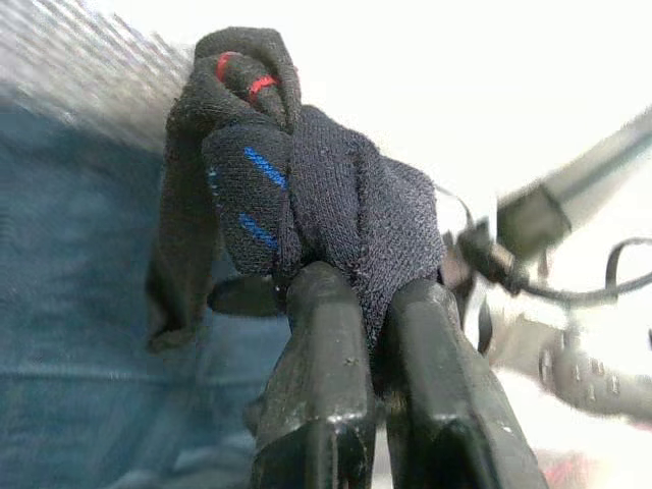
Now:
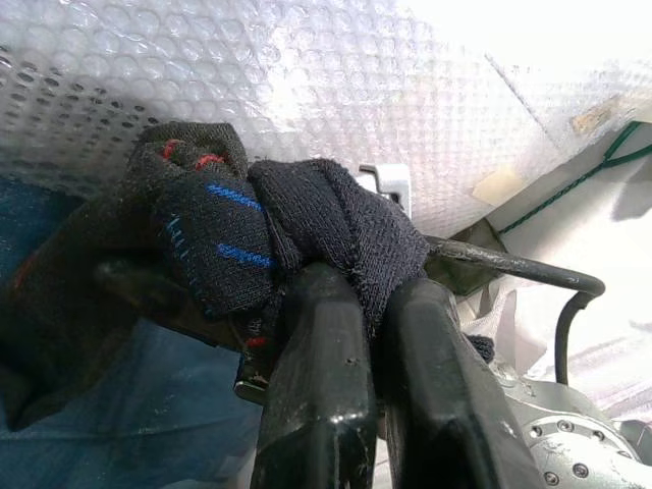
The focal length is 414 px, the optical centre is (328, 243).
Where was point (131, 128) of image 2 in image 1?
hidden
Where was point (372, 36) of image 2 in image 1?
out of view
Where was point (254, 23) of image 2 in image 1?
out of view
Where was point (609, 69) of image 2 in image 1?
out of view
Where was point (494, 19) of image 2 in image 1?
out of view
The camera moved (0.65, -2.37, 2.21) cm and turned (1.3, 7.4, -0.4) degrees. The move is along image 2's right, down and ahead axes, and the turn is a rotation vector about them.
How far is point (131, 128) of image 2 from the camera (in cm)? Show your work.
In image 1: hidden, so can't triangulate
Depth by eye ≈ 17.4 cm
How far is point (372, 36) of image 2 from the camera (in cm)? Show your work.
In image 1: out of view, so can't triangulate
Depth by eye ≈ 17.5 cm
